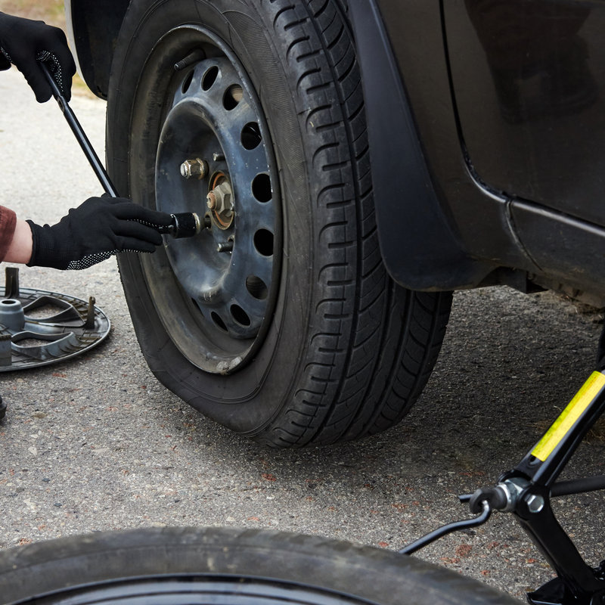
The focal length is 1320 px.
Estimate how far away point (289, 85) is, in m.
1.28
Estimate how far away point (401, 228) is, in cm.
121.6
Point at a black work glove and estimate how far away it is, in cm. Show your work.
Pixel: (97, 234)
Opposite edges: (32, 249), (169, 215)
Apparent size = √((169 - 32)² + (249 - 215)²) = 141 px
True size ≈ 15.5 cm
Distance = focal length · true size / apparent size = 1320 · 15.5 / 141 = 145.1 cm
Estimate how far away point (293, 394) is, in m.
1.36
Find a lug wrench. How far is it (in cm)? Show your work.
Pixel: (178, 218)
Opposite edges: (41, 61), (186, 237)
Apparent size = √((186 - 41)² + (237 - 61)²) = 228 px
True size ≈ 26.8 cm
Distance = focal length · true size / apparent size = 1320 · 26.8 / 228 = 155.2 cm
